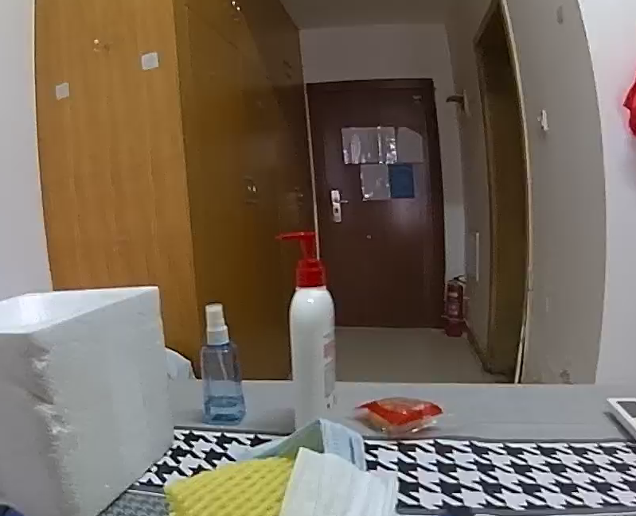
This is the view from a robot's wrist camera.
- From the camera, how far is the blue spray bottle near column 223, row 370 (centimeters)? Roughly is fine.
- 50 cm
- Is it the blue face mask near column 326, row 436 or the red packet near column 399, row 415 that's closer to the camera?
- the blue face mask
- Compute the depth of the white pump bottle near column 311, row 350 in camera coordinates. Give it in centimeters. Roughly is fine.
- 45 cm
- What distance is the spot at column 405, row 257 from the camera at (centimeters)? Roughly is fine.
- 394 cm
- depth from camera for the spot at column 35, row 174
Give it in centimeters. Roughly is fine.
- 156 cm
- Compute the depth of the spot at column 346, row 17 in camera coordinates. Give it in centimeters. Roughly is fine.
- 368 cm
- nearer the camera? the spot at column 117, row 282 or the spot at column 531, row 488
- the spot at column 531, row 488
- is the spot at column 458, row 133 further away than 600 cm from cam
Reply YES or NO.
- NO
